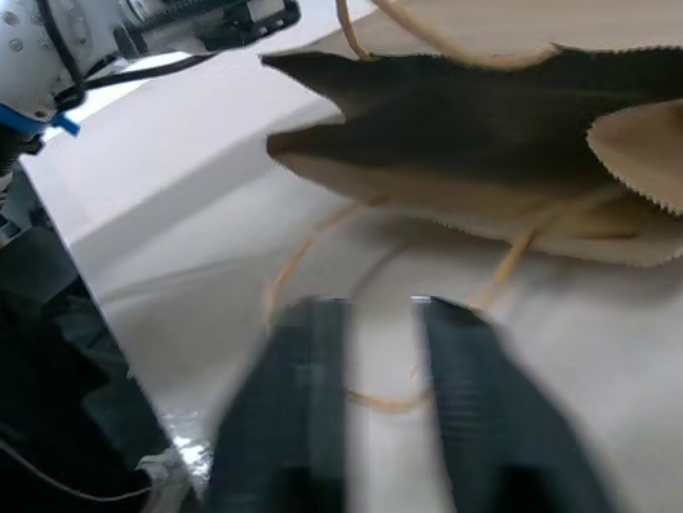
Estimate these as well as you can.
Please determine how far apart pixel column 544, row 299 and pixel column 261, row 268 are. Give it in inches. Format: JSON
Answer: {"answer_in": 5.9}
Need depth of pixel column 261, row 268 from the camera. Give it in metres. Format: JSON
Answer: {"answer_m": 0.285}
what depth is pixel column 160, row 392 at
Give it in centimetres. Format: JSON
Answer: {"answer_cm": 24.5}
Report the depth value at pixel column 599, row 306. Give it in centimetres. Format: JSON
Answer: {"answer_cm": 19.5}
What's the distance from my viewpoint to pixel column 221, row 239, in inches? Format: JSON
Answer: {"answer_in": 12.7}
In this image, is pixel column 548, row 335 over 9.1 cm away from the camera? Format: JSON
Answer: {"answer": true}
